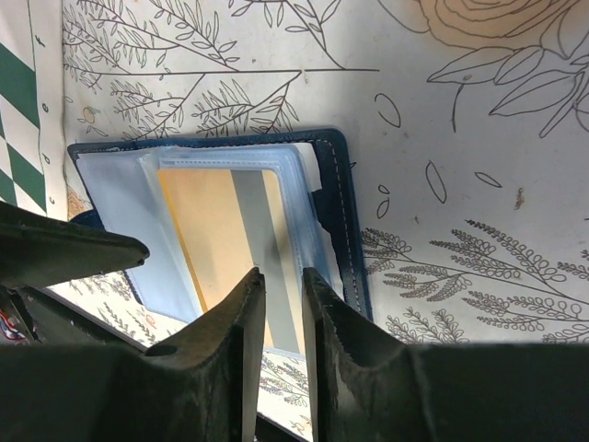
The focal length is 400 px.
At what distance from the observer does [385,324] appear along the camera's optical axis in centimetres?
15.2

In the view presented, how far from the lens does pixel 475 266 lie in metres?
0.121

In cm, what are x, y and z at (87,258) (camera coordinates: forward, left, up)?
(16.3, 8.6, -1.6)

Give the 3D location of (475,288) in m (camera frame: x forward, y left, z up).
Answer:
(0.124, -0.056, -0.021)

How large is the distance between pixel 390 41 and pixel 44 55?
167mm

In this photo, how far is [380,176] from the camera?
4.86 inches

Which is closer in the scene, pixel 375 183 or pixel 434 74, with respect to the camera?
pixel 434 74

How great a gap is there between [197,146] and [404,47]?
8.9cm

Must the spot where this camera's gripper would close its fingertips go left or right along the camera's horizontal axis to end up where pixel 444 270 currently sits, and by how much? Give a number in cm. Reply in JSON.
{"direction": "right", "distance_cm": 5.2}

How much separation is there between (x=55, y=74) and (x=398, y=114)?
167 millimetres

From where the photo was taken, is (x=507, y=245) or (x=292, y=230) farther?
(x=292, y=230)

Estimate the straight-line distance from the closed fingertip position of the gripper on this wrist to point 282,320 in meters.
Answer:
0.027

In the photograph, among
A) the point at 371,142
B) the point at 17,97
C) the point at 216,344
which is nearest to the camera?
the point at 216,344

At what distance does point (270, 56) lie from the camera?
0.124m

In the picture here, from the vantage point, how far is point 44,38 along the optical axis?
0.583 feet

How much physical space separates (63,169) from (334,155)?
0.594ft

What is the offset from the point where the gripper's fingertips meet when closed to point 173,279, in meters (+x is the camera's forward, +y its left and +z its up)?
(0.047, 0.056, -0.009)

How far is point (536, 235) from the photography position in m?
0.107

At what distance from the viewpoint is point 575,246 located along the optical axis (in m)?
0.103

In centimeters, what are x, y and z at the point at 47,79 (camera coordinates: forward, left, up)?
(19.2, 12.2, 7.0)

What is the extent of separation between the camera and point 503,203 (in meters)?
0.107

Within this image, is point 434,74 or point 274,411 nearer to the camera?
point 434,74

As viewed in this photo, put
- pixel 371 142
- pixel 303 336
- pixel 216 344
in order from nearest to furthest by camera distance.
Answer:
1. pixel 216 344
2. pixel 371 142
3. pixel 303 336

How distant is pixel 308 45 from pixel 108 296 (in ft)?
0.812

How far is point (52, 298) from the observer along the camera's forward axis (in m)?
0.384

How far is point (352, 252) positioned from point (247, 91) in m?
0.066

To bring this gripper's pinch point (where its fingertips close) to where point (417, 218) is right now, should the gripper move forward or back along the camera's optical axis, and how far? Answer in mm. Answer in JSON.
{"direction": "back", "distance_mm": 25}
